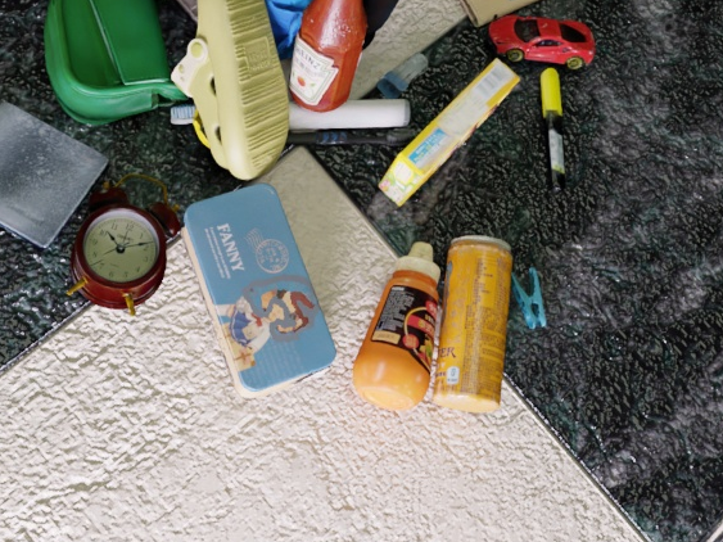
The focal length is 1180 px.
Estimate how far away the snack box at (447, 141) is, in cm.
107.2
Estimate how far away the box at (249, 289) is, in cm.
100.4
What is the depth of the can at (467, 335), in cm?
102.7
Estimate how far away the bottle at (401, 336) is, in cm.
101.9
